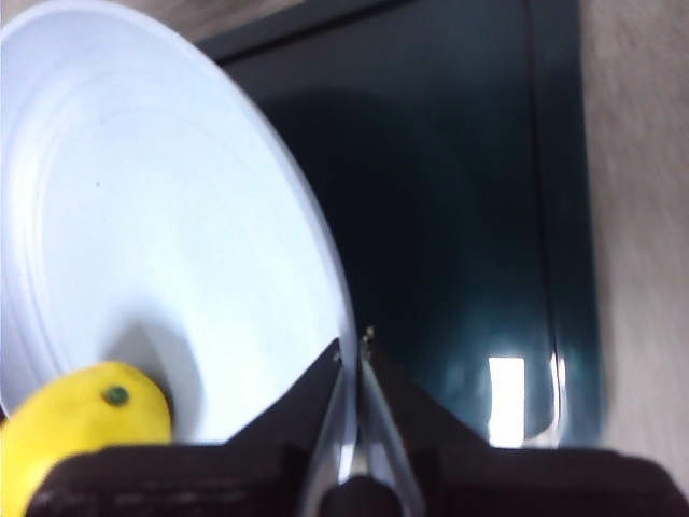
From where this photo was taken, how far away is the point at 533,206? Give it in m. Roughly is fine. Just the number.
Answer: 0.15
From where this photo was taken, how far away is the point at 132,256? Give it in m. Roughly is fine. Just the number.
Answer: 0.19
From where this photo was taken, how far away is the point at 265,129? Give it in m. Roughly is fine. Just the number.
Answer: 0.12
